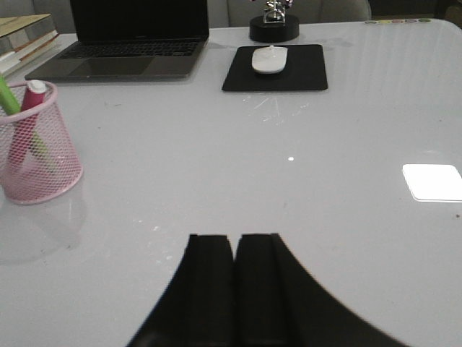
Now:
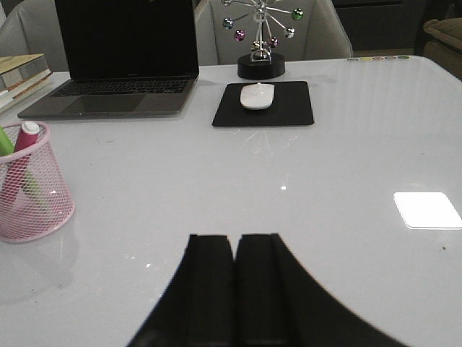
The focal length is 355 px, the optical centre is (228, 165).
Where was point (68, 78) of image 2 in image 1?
[76, 40]
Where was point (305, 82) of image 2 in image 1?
[320, 46]
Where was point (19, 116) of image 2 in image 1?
[26, 78]
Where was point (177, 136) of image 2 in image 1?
[186, 101]
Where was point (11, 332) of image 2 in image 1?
[22, 290]
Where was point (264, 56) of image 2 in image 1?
[278, 18]
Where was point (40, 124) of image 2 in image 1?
[47, 84]
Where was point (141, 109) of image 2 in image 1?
[149, 72]
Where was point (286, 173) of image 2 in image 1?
[296, 140]
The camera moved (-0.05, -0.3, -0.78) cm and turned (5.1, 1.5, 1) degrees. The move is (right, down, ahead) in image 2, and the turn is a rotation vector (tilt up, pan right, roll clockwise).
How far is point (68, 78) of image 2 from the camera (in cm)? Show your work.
Same point in image 1: (76, 40)
Lens distortion: small
Without the rotation = (76, 40) rotated by (-5.1, -1.5, -1) degrees = (67, 76)
Parallax in y = 76 − 78 = -2 px, too small to triangulate
Depth by eye ≈ 86.0 cm
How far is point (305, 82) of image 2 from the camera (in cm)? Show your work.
Same point in image 1: (320, 46)
Lens distortion: small
Without the rotation = (320, 46) rotated by (-5.1, -1.5, -1) degrees = (306, 79)
Parallax in y = 79 − 82 = -3 px, too small to triangulate
Depth by eye ≈ 71.1 cm
